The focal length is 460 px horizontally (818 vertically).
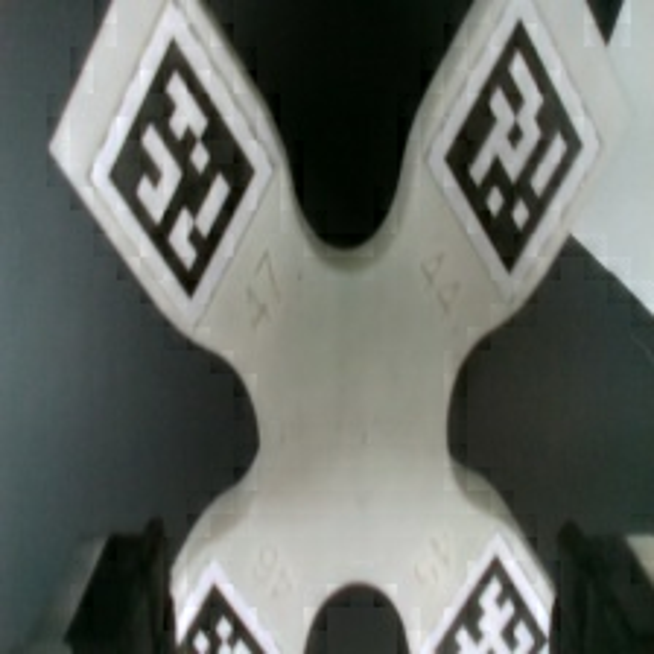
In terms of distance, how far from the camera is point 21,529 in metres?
0.142

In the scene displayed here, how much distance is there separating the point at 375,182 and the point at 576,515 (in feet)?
0.300

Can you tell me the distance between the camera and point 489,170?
0.089 meters

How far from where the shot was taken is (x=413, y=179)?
8.9cm

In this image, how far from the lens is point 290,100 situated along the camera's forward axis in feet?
0.401

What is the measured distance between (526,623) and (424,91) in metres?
0.078

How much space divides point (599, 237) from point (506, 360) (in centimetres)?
3.2

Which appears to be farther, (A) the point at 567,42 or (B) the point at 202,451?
(B) the point at 202,451

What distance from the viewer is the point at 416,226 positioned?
3.56 inches

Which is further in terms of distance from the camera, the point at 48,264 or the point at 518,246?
the point at 48,264

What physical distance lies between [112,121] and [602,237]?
0.417 ft

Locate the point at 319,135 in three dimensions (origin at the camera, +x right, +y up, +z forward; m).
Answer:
(-0.003, 0.028, 0.124)

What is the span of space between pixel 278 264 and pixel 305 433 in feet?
0.070

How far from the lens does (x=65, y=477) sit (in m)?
0.140

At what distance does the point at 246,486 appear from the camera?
106 mm

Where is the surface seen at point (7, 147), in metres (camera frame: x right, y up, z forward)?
(-0.087, 0.026, 0.124)

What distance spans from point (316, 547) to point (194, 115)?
5.7cm

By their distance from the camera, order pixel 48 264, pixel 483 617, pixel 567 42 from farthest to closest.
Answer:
pixel 48 264 → pixel 483 617 → pixel 567 42

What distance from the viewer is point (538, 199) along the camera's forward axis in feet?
0.294

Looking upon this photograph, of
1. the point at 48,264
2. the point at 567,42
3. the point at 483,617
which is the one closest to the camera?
the point at 567,42

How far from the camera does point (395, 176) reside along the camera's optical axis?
12.6 cm

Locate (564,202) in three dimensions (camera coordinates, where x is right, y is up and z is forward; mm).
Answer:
(45, 13, 90)
